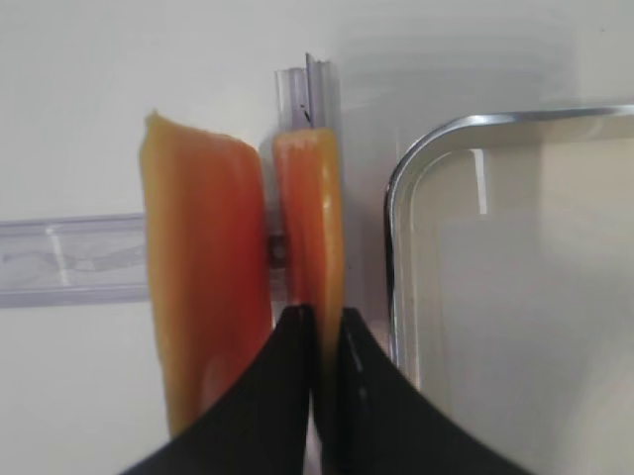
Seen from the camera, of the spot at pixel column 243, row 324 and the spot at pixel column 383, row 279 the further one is the spot at pixel column 383, row 279.
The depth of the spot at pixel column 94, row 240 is 19 cm.
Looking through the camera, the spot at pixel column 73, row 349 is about 20 cm away.
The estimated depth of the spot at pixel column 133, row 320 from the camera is 20 cm.
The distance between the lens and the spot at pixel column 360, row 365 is 9 cm.
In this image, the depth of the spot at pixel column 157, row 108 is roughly 18 cm.
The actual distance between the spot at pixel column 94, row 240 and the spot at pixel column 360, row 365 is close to 14 cm.
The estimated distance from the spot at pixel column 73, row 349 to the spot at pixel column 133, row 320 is 3 cm.
